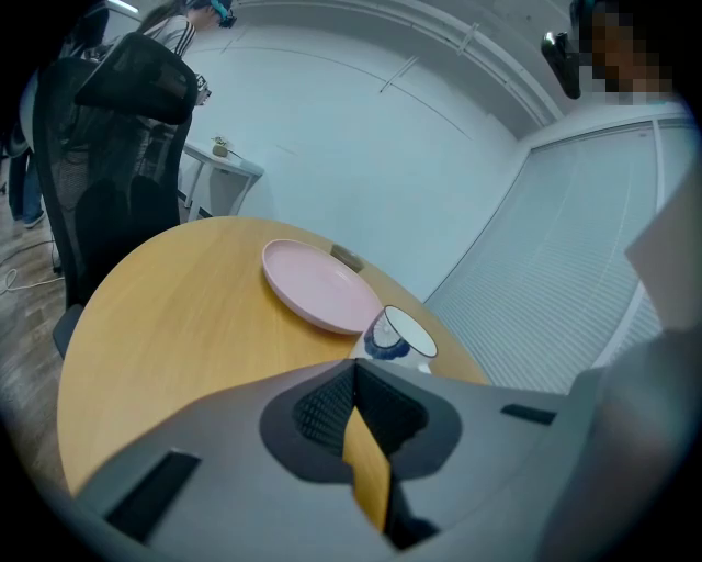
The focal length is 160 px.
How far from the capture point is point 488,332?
0.654 meters

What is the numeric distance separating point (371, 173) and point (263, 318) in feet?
4.712

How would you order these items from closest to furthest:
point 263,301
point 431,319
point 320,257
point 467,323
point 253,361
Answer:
point 253,361
point 263,301
point 320,257
point 431,319
point 467,323

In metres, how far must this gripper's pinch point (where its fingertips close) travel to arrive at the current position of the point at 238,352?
0.126

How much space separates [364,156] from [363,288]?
4.397 ft

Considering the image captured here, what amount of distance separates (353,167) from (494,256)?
49.55 inches

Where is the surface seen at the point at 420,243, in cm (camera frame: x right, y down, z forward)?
(61.2, -32.3, 138.3)

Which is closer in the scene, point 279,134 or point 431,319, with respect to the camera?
point 431,319

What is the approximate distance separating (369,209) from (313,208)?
0.486 metres

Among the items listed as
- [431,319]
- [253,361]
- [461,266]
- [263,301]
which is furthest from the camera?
[461,266]

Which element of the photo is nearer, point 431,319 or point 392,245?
point 431,319

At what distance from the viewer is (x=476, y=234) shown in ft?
3.714

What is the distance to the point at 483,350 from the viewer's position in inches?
24.52

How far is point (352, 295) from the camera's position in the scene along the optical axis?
0.364 m

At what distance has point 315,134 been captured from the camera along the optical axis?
1.152 m

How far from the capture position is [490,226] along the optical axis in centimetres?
101.4

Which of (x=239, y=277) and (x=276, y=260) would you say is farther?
(x=276, y=260)

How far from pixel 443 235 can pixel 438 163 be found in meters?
0.649

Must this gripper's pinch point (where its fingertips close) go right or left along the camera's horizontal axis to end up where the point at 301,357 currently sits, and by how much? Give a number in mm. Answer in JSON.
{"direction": "left", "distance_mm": 68}

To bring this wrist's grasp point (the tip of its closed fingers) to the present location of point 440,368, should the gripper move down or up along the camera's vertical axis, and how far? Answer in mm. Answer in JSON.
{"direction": "down", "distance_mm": 172}

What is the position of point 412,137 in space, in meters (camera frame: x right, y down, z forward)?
(0.527, -1.224, 1.114)

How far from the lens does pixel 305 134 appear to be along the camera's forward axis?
1.153m

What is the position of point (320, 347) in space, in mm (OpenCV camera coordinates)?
(-41, 90, 207)

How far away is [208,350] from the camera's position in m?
0.120

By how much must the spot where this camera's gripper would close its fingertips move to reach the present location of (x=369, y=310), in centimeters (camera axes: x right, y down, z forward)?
(2.7, 0.9, 22.1)

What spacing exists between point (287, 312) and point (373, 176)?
4.596 feet

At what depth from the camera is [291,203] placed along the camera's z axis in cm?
134.9
